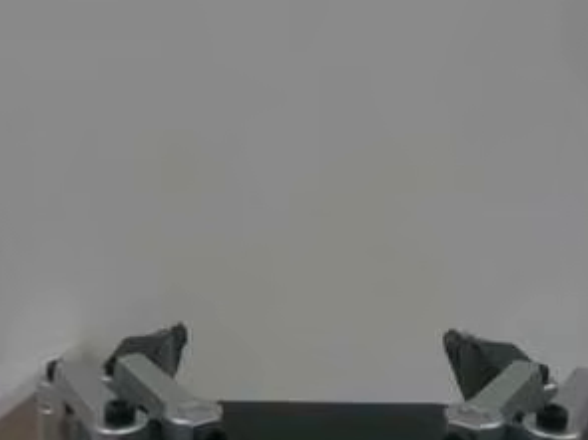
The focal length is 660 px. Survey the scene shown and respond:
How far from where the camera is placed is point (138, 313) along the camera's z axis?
74.9cm

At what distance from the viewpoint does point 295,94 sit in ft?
2.274

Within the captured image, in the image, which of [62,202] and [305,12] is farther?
[62,202]

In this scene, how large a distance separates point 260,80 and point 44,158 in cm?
26.3

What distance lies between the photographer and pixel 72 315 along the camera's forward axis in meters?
0.760

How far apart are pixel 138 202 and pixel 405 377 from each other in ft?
1.147

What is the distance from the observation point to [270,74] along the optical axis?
0.694 meters

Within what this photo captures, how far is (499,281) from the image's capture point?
0.692 meters

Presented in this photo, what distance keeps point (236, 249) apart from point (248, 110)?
15.3cm

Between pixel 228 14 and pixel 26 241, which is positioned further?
pixel 26 241

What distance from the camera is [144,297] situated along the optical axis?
745 mm

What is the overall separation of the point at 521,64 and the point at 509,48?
0.067 feet

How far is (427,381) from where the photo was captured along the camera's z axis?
715 mm

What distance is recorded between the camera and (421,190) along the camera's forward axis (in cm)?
68.9

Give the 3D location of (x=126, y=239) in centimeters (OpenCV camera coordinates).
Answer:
(-18.8, 2.1, 73.9)

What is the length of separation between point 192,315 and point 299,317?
12.1 centimetres

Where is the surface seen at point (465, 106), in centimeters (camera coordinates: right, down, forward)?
(17.7, -11.8, 67.2)

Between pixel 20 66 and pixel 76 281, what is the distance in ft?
0.827

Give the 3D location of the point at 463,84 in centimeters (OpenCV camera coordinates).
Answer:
(17.4, -14.0, 66.9)

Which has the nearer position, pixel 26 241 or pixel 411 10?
pixel 411 10

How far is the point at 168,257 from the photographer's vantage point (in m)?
0.735
